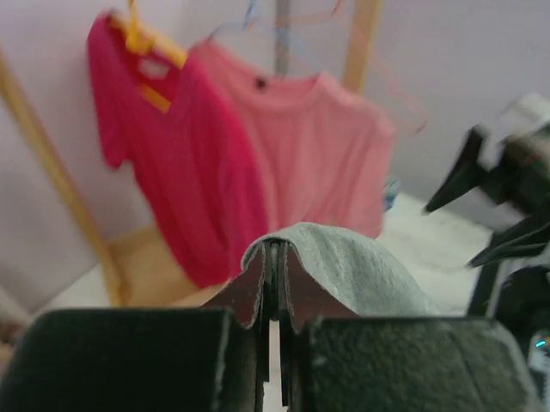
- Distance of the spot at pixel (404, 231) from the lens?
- 87.1 cm from the camera.
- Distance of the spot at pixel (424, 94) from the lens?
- 79.0 cm from the camera.
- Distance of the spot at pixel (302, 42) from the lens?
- 88.3 cm from the camera.
